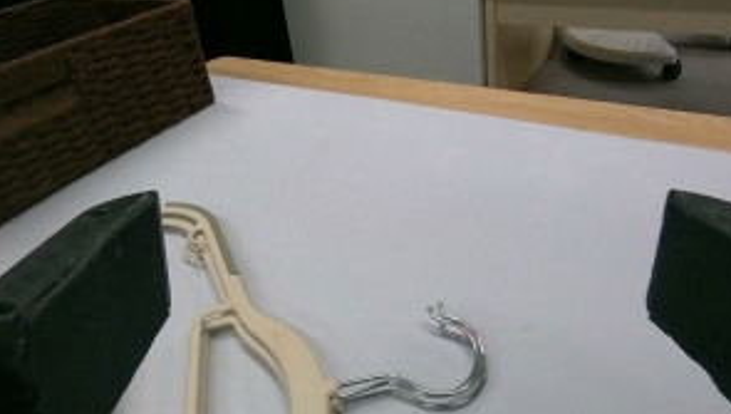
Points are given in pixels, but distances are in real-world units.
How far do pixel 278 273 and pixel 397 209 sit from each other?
100 millimetres

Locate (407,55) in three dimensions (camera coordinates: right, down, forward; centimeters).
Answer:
(13.3, -47.9, 168.2)

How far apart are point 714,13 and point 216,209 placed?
132.0 cm

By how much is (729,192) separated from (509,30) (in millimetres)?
1386

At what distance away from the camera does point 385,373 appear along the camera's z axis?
0.946ft

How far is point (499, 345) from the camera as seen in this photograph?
0.955 feet

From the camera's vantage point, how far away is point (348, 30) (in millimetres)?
1723

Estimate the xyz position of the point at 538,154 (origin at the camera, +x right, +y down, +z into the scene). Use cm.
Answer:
(13.9, -4.2, 43.1)

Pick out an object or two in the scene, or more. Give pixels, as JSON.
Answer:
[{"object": "hanger", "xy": [298, 373]}]

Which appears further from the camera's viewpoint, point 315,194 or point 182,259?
point 315,194

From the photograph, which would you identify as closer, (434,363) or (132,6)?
(434,363)

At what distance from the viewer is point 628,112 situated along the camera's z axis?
0.499 meters

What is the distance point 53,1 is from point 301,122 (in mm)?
400

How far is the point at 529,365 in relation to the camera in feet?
0.916

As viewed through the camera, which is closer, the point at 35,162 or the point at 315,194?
the point at 315,194

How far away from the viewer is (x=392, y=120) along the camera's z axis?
0.514 metres

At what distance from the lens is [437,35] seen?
5.244 ft

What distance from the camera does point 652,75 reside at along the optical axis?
5.849ft
